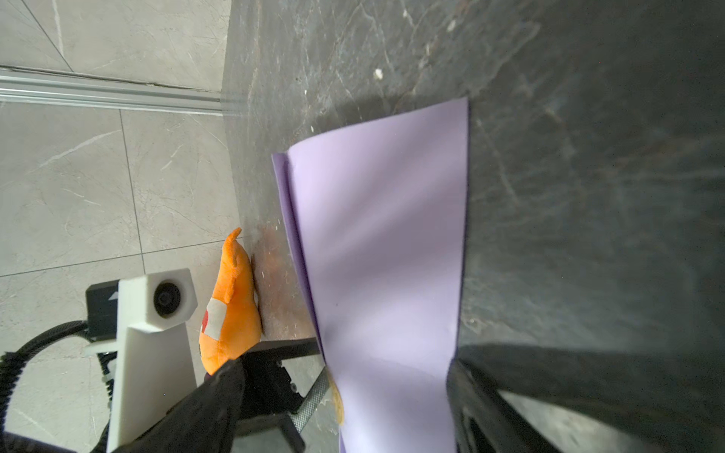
Q: Can you tell me which is farther away, pixel 82,170 or pixel 333,111?
A: pixel 82,170
Q: Can you tell me which is farther away, pixel 483,107 or pixel 197,54?
A: pixel 197,54
Q: Can you tell me which is farther away, pixel 446,26 or pixel 220,356?
A: pixel 220,356
Q: Measure the straight-line distance from pixel 333,111 to pixel 220,356. In inches, please.
A: ~15.0 inches
